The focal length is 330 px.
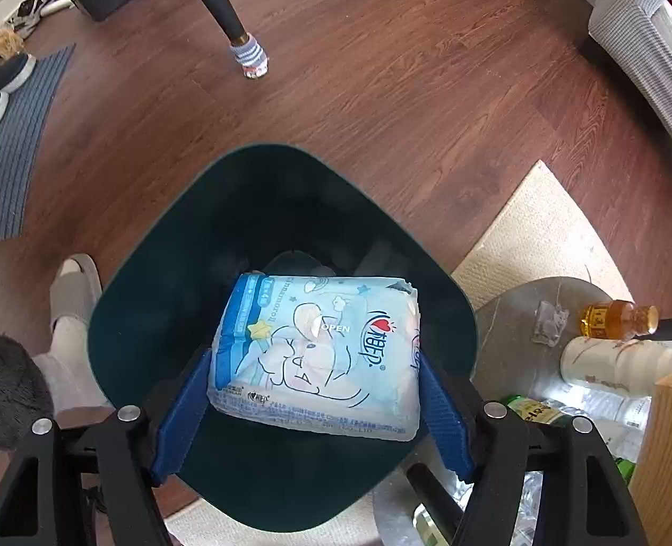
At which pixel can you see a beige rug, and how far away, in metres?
(541, 231), 0.498 metres

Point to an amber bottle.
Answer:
(618,319)

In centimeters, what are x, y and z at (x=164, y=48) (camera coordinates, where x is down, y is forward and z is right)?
(-48.9, 50.8, -36.3)

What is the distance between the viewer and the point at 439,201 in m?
0.495

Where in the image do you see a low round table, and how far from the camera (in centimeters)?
(514, 327), 34.5 centimeters

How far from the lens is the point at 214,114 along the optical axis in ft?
1.619

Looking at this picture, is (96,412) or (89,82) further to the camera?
(89,82)

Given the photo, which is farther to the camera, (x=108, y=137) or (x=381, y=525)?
(x=108, y=137)

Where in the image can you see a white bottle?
[620,364]

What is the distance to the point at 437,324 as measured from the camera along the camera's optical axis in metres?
0.230

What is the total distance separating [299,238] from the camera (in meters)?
0.427

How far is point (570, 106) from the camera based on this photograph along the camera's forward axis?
21.34 inches

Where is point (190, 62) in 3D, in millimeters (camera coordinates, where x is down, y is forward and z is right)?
(-421, 505, -284)

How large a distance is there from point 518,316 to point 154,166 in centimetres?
59.8

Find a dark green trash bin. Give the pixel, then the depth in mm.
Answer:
(206, 242), 262 mm

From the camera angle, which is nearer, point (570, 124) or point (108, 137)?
point (108, 137)

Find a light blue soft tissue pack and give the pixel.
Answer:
(318, 353)

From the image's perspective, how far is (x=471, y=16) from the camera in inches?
21.94

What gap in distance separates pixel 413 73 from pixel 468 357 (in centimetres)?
54.7

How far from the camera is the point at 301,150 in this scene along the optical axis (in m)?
0.193

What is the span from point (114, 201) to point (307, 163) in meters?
0.459

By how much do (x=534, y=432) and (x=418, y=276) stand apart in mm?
155

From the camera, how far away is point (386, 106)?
51.0 cm
